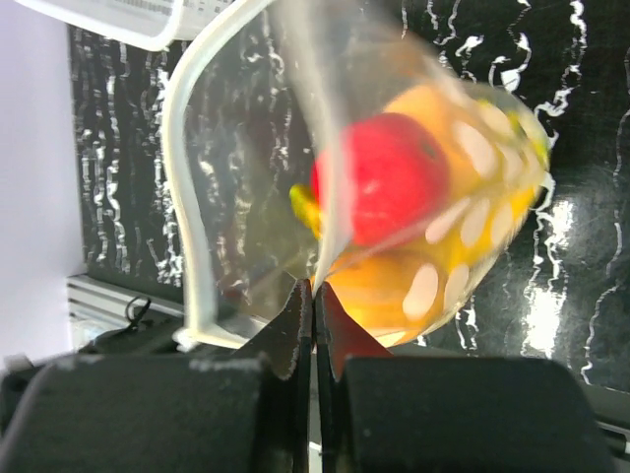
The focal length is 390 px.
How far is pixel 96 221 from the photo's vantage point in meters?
0.66

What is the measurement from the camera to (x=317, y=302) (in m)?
0.12

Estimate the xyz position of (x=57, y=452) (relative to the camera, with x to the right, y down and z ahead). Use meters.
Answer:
(-0.020, 0.016, 0.030)

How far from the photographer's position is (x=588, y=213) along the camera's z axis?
0.31 metres

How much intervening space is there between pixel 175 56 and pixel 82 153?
274 millimetres

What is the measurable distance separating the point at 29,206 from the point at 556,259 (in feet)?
2.54

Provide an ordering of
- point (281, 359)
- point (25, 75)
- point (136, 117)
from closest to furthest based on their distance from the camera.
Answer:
point (281, 359), point (136, 117), point (25, 75)

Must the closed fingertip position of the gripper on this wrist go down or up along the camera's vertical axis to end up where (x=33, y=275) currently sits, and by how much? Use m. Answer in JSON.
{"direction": "down", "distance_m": 0.042}

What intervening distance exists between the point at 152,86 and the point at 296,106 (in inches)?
9.98

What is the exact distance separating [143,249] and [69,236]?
0.22 meters

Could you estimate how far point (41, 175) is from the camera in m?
0.66

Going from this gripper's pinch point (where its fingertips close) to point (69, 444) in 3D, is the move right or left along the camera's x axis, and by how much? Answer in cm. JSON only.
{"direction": "left", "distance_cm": 1.8}

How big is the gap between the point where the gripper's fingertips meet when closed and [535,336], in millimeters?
280

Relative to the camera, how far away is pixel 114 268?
0.65m

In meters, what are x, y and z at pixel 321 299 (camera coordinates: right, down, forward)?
(0.001, 0.019, 0.123)

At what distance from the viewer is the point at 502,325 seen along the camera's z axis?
1.158ft

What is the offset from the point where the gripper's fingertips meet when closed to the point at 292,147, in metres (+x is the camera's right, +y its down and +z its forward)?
(-0.028, -0.126, 0.291)

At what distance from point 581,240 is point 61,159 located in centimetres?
78.1

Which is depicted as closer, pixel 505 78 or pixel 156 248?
pixel 505 78

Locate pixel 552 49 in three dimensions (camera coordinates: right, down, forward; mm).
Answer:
(188, -154, 307)

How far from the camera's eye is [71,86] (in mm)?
648

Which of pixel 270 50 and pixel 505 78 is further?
pixel 270 50

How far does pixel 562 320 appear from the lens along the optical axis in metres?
0.33

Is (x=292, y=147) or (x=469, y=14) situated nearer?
(x=469, y=14)

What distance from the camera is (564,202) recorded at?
1.038 ft

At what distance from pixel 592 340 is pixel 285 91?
38.3 centimetres

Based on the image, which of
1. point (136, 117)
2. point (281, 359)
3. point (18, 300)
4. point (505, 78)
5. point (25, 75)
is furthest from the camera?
point (18, 300)
